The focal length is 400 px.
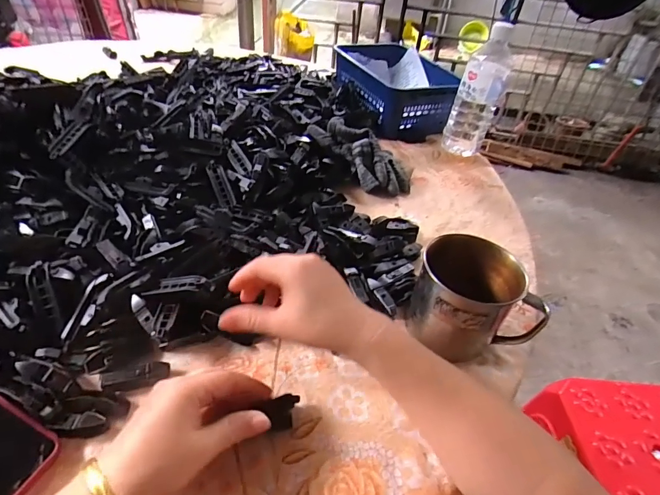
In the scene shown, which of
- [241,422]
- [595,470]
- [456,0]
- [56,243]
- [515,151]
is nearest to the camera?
[241,422]

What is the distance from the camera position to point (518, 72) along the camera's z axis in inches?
61.68

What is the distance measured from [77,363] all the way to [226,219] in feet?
0.630

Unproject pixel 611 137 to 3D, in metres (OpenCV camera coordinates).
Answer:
(1.002, -0.390, 1.427)

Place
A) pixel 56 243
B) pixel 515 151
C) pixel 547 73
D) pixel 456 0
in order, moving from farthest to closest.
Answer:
pixel 456 0
pixel 515 151
pixel 547 73
pixel 56 243

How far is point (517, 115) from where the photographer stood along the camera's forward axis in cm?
164.6

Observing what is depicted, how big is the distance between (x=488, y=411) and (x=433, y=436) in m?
0.047

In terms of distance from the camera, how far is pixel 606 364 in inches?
45.35

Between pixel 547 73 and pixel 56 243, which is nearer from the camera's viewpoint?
pixel 56 243

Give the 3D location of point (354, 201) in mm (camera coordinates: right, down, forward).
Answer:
(35, -65, 562)

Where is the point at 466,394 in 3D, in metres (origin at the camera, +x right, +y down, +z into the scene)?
(0.106, 0.114, 0.310)

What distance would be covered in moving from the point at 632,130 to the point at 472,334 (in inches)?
55.94

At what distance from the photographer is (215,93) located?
0.649 metres

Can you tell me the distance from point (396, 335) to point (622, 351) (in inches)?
46.00

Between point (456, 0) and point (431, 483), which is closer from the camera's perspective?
point (431, 483)

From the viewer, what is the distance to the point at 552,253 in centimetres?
140.7

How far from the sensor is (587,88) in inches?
57.36

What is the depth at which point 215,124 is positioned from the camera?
20.67 inches

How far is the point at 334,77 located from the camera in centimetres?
78.6

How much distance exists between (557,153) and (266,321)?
1.595 m

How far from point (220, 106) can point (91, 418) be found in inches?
17.20

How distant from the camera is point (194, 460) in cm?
25.9

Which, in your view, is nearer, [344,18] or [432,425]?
[432,425]
